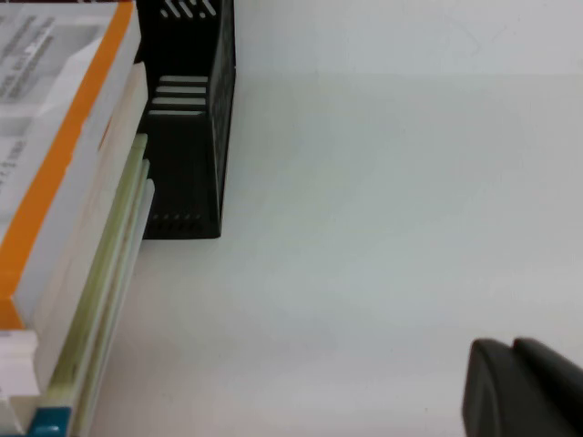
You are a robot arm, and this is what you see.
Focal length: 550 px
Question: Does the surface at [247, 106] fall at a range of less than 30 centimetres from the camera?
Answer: No.

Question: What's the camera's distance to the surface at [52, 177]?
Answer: 17.6 centimetres.

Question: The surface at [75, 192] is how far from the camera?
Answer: 18.8 centimetres.

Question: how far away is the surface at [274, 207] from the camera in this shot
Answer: 39.9 centimetres.

